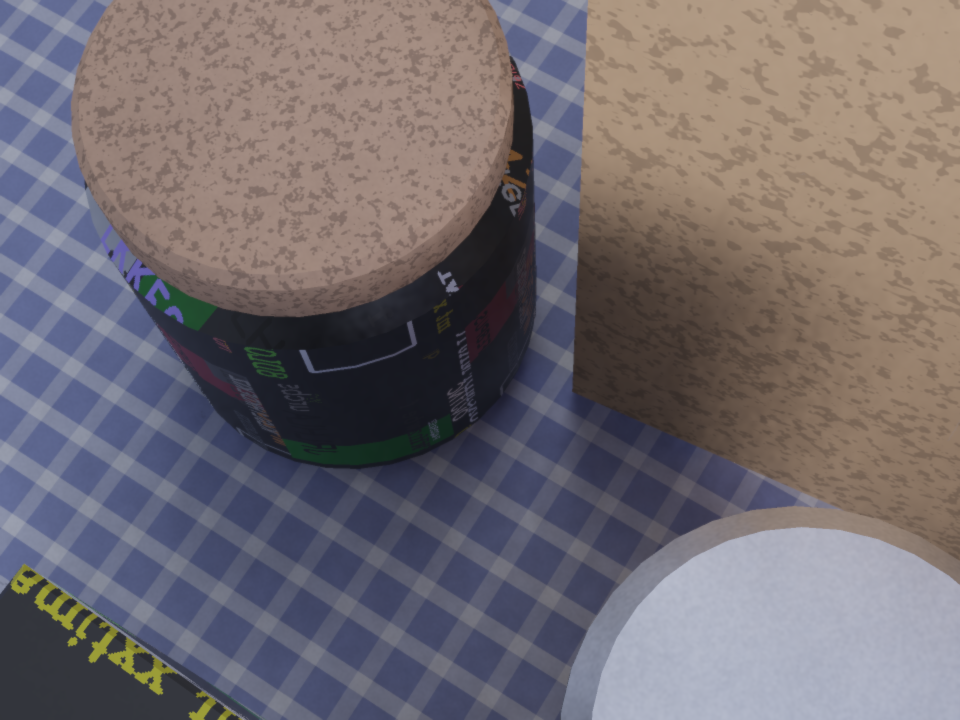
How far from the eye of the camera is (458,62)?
24.2 centimetres

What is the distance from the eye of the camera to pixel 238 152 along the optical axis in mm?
238

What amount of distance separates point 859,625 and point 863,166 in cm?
6.1

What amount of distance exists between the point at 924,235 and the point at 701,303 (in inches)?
2.30

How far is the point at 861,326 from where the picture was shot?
0.229m

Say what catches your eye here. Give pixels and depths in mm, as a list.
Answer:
- jar (319, 210): 233 mm

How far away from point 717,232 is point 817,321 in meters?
0.026

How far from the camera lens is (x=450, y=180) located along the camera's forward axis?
0.767 ft

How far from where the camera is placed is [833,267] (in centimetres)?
21.6

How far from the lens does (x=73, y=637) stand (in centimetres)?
14.7

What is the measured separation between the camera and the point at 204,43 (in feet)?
0.808

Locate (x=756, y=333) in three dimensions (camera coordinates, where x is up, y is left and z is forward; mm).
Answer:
(5, -50, 250)

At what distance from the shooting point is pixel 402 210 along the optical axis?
0.232 m

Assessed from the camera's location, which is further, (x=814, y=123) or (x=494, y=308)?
(x=494, y=308)

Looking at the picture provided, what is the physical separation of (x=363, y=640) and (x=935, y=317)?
0.486 ft

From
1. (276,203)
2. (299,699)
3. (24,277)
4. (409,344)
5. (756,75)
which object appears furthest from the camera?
(24,277)

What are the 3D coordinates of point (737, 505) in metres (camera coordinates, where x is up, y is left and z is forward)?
(-0.033, -0.058, 0.312)

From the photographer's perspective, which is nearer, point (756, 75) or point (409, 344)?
point (756, 75)
